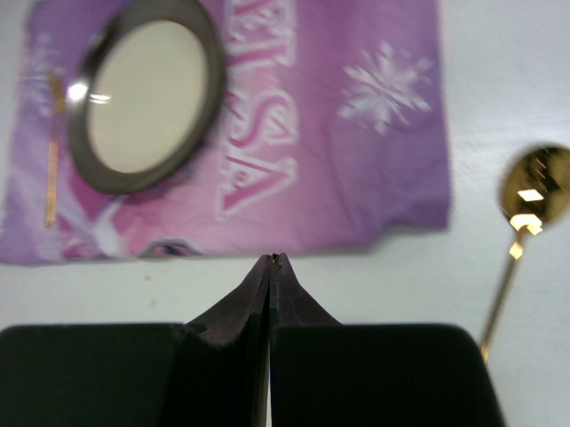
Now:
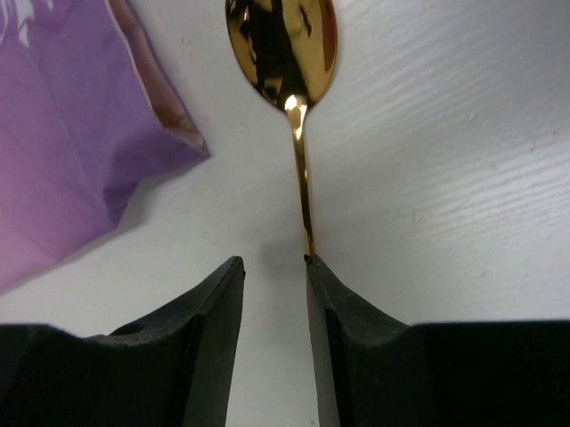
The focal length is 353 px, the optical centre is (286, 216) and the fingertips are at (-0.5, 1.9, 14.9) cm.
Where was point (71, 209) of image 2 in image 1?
[346, 222]
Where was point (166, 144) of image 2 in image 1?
[442, 209]
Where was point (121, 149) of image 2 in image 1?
[423, 200]
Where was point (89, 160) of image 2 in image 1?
[389, 199]
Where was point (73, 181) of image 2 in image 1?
[364, 206]
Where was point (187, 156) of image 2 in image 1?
[440, 223]
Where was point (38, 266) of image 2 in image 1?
[286, 247]
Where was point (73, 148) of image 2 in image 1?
[379, 189]
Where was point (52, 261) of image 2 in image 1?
[298, 248]
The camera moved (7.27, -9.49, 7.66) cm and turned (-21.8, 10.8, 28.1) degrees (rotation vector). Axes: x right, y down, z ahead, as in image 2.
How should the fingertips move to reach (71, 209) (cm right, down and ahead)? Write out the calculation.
Same point in image 1: (346, 222)
Lens distortion: small
Corrected for the turn = (346, 222) rotated by (21.8, -10.8, -28.1) degrees = (244, 73)
Disparity in x = 244 - 71 = 173 px
Pixels from centre = 244 - 286 = -42 px
Depth = (focal length × move right - pixels from centre × move ahead) / disparity = (353 × 7.27 - (-42) × 7.66) / 173 = (2566.31 - (-321.72)) / 173 = 2888.03 / 173 = 16.7 cm
Right of the camera = (x - centre x) × depth / focal length = (71 - 286) × 16.7 / 353 = -10.2 cm
Down from the camera = (y - centre y) × depth / focal length = (209 - 216) × 16.7 / 353 = -0.3 cm
From the fingertips = (right, down, depth) - fingertips = (-10.2, -0.3, 16.7) - (-0.5, 1.9, 14.9) = (-9.7, -2.2, 1.8) cm
Between the fingers? no
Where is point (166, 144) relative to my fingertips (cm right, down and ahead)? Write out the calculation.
Same point in image 1: (442, 209)
Lens distortion: small
Corrected for the turn = (442, 209) rotated by (21.8, -10.8, -28.1) degrees = (327, 13)
Disparity in x = 327 - 166 = 161 px
Pixels from centre = 327 - 286 = 41 px
Depth = (focal length × move right - pixels from centre × move ahead) / disparity = (353 × 7.27 - 41 × 7.66) / 161 = (2566.31 - 314.06) / 161 = 2252.25 / 161 = 14.0 cm
Right of the camera = (x - centre x) × depth / focal length = (166 - 286) × 14.0 / 353 = -4.8 cm
Down from the camera = (y - centre y) × depth / focal length = (144 - 216) × 14.0 / 353 = -2.9 cm
From the fingertips = (right, down, depth) - fingertips = (-4.8, -2.9, 14.0) - (-0.5, 1.9, 14.9) = (-4.3, -4.8, -0.9) cm
Between the fingers? no
